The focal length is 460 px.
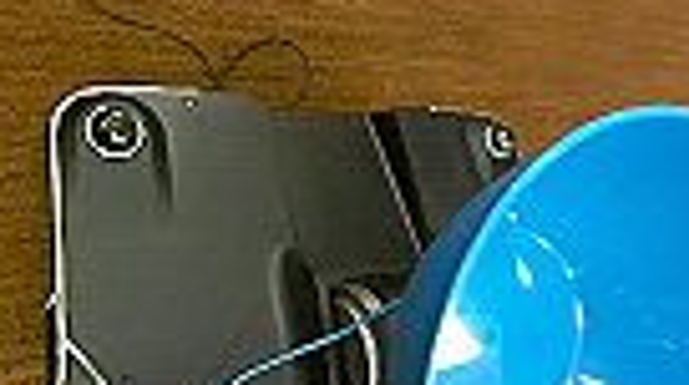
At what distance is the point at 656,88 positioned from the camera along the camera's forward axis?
1.17 meters

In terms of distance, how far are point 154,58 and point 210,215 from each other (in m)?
0.33

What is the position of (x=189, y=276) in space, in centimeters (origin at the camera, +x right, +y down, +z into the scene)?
(-15.1, 8.2, 43.8)

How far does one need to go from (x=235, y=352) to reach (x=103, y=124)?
0.26 m

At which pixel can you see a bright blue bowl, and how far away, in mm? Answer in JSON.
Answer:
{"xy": [605, 286], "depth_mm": 189}

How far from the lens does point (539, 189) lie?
16.8 cm

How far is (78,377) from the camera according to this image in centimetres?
37.2

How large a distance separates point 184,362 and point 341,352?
0.14 m

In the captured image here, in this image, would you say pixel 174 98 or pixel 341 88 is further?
pixel 341 88

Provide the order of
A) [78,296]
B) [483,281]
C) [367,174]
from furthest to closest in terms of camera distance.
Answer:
[367,174]
[78,296]
[483,281]

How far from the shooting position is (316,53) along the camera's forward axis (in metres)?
0.78

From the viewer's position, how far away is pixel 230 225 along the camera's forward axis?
0.47m

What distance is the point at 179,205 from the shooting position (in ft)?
1.51

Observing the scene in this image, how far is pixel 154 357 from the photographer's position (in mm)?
399

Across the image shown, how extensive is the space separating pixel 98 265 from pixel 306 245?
0.22m

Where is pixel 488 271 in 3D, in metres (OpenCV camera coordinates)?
(0.055, 0.030, 0.179)

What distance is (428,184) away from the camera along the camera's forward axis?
63.5 centimetres

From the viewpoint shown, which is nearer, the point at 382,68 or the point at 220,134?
the point at 220,134
